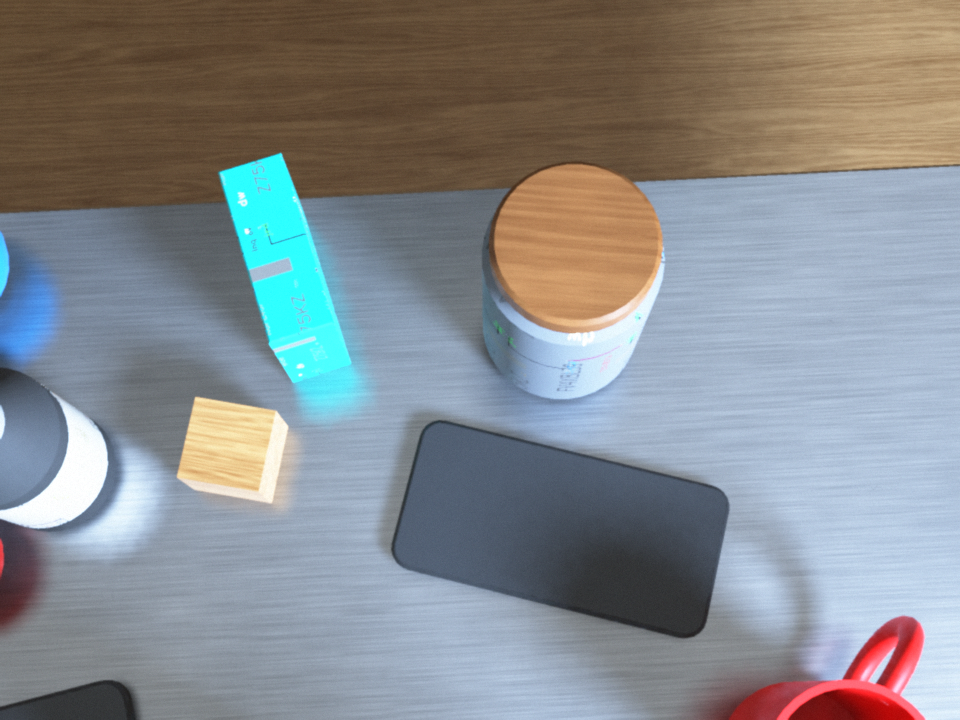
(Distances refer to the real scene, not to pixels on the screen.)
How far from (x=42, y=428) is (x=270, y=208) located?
0.436ft

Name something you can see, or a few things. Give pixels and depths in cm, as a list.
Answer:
- block [233,450]: 59.5 cm
- mug [856,692]: 53.7 cm

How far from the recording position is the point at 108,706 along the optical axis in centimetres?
59.7

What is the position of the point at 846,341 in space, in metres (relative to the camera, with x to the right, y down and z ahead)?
(0.175, -0.009, 0.644)

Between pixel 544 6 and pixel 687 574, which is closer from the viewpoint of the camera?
pixel 687 574

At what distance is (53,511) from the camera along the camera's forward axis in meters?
0.58

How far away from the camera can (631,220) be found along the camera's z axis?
525 mm

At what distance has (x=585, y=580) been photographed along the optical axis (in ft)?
2.00

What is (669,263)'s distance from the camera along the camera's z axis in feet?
2.14

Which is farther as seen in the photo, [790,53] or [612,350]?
[790,53]

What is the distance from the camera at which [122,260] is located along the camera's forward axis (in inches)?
25.81

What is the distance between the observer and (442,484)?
2.034 feet

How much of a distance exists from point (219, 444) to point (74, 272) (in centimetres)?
12.8

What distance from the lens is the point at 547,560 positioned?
2.006 feet

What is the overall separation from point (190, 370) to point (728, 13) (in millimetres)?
912

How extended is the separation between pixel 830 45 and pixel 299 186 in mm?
558

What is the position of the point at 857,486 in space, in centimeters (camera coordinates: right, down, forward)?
(17.6, 5.9, 62.7)
